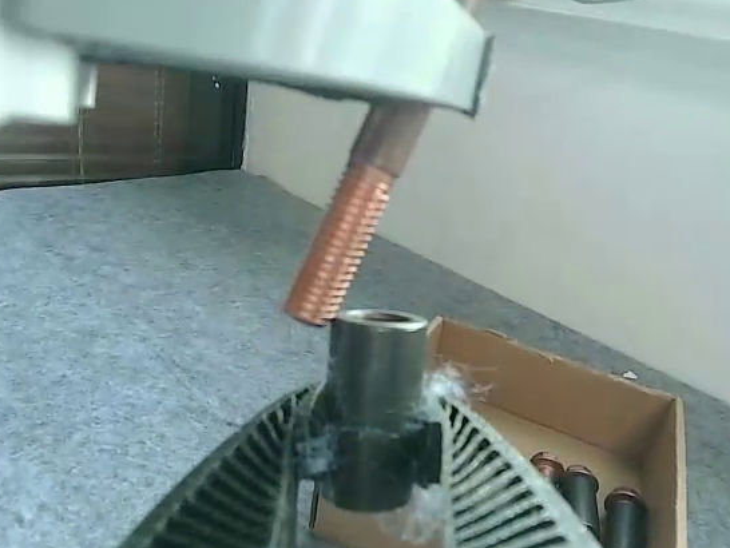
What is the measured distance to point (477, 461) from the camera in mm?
99

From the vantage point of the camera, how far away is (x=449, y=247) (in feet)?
1.909

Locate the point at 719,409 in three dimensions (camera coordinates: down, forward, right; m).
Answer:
(0.098, 0.421, 0.257)

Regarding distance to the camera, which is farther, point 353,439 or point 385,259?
point 385,259

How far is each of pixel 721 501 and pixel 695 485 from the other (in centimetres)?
1.5

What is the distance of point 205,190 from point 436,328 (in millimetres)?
428

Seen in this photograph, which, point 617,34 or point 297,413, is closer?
point 297,413

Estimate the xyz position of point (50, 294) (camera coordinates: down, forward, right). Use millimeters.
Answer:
(15, 447, -224)

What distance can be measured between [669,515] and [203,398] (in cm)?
25.2

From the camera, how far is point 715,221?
0.414 metres

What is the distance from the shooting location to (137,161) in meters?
0.770

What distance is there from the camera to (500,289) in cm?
54.9

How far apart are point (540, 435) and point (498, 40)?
32.8 cm

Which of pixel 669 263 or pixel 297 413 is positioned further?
pixel 669 263

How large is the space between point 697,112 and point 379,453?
1.331ft

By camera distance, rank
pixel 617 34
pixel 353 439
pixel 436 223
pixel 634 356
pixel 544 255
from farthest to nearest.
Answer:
pixel 436 223 → pixel 544 255 → pixel 634 356 → pixel 617 34 → pixel 353 439

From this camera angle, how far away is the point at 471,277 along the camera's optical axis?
0.570m

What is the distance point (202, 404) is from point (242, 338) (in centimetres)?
7.8

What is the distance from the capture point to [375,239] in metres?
0.632

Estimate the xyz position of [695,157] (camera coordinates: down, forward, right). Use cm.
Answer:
(-8.3, 41.5, 23.4)

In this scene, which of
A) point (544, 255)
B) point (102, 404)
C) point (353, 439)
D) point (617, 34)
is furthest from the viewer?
point (544, 255)

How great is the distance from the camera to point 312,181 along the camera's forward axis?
2.395 ft

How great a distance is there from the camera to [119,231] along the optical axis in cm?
56.4
